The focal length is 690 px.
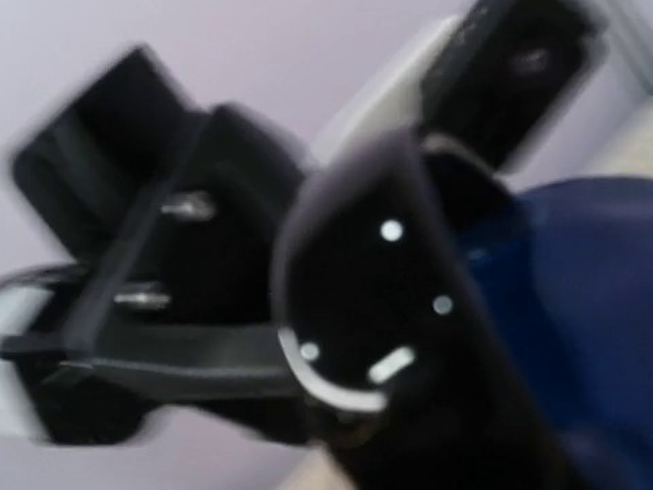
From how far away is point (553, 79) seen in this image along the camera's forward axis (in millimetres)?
188

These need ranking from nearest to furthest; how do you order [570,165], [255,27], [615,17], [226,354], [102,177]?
1. [226,354]
2. [102,177]
3. [255,27]
4. [615,17]
5. [570,165]

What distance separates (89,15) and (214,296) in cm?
51.0

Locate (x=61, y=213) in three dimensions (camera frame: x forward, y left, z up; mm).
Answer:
(244, 96, 12)

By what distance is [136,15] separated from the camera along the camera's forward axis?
0.593 meters

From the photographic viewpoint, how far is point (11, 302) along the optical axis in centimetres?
29.0

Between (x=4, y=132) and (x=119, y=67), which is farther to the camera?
(x=4, y=132)

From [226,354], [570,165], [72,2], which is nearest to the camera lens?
[226,354]

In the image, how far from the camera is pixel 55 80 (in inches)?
23.01

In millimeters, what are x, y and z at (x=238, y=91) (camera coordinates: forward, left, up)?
(633, 81, 141)

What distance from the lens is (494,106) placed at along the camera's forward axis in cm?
18.8

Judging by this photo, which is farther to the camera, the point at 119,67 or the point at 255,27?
the point at 255,27

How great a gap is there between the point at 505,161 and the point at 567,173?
1.978 ft

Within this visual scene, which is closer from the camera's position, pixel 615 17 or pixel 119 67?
pixel 119 67

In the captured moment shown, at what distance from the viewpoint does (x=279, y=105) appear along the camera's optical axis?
0.645 metres

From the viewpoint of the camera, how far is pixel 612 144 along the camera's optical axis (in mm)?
763

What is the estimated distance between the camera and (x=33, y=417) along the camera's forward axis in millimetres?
279

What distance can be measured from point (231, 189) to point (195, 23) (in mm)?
503

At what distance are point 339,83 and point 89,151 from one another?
0.461m

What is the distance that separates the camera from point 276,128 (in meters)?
0.649

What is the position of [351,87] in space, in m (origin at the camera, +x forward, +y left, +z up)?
(0.661, -0.024, 0.152)

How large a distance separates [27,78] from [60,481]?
1.295 ft

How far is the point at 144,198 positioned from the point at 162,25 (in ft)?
1.387
